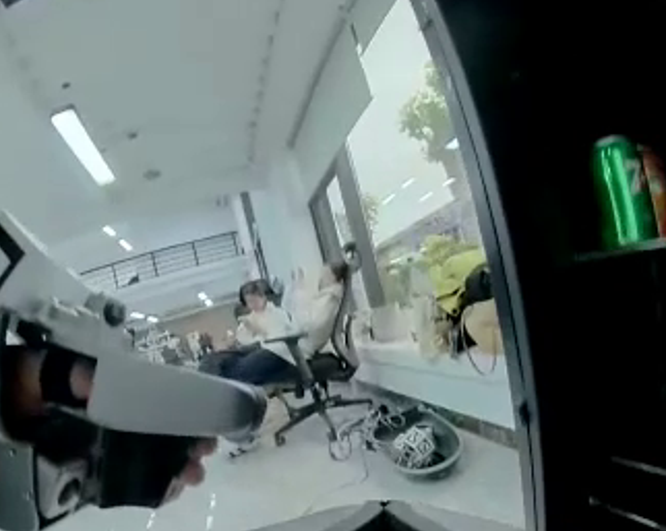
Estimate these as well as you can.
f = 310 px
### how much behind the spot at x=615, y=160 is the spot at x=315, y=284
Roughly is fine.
6 feet farther.

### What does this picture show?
A tilted view of a bright indoor space with people sitting near large windows, a tub of cables on the floor, and drink cans on a dark shelf at the right.

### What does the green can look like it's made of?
It looks like it's made of shiny metal.

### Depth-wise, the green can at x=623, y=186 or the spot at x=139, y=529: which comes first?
The green can at x=623, y=186, by the look of it.

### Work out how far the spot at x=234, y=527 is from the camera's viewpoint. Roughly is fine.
Approximately 3 feet.

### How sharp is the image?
Somewhat blurry and grainy

